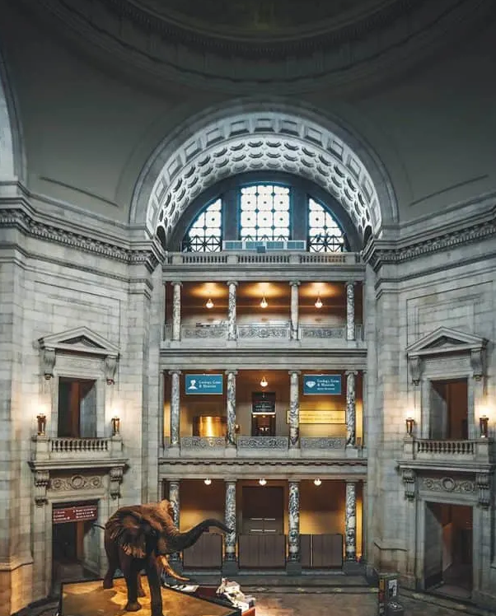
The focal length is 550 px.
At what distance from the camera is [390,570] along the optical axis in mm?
20527

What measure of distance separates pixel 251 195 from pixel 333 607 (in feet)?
64.5

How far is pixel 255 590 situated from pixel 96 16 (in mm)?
21967

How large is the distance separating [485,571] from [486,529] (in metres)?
1.47

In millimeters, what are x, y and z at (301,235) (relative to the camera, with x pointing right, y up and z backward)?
(2779, 3693, -28378)

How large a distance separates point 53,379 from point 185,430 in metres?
9.12

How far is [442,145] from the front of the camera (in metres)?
21.6

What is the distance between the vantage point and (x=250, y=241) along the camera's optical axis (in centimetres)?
2737

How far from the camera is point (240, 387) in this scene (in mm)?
27804

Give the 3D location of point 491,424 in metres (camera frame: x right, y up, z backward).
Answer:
(8.62, -4.13, -18.87)

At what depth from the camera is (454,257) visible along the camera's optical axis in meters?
20.9

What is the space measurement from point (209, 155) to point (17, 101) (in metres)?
8.56

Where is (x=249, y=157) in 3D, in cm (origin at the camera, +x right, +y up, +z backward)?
(8, 732, -2755)

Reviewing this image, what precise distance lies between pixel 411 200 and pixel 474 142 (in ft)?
10.4

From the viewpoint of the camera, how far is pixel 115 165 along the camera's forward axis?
23016 mm

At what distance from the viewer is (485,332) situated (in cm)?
1949

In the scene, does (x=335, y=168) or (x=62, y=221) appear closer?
(x=62, y=221)

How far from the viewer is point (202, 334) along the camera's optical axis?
2509 cm

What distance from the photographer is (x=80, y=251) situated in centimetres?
2181

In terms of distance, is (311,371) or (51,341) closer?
(51,341)
